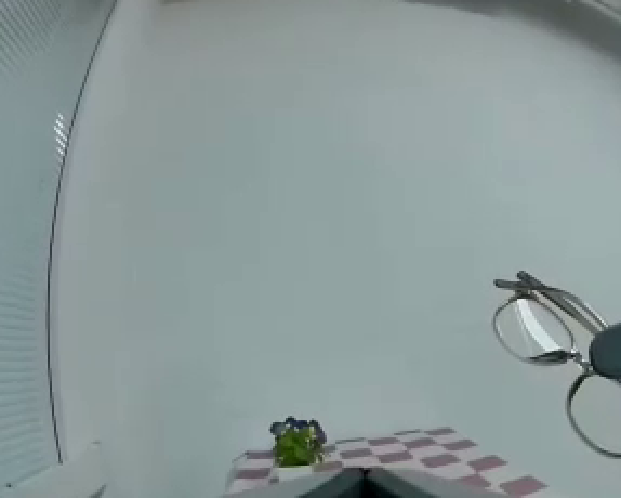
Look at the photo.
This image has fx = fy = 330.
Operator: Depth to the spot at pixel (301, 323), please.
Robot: 95.7cm.
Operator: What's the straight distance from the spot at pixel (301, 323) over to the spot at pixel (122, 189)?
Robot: 75.4cm.
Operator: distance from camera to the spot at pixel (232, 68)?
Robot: 124.8cm.
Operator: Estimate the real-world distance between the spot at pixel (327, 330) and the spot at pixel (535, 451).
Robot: 86.2cm.
